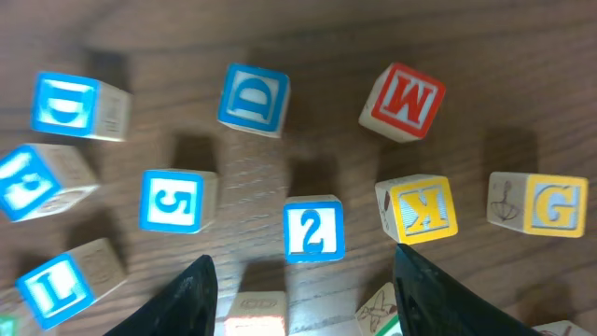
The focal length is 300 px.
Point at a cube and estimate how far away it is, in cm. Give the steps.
Position in the image: (254, 103)
Edge pixels: (223, 93), (287, 107)
Apparent size = √((287 − 223)² + (107 − 93)²) = 66 px
Physical size ≈ 3.3 cm
Distance from the camera = focal length × physical size ÷ apparent size = 300 × 3.3 ÷ 66 = 15.0 cm
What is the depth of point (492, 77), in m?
0.183
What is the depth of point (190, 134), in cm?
18.3
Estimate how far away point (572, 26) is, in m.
0.183
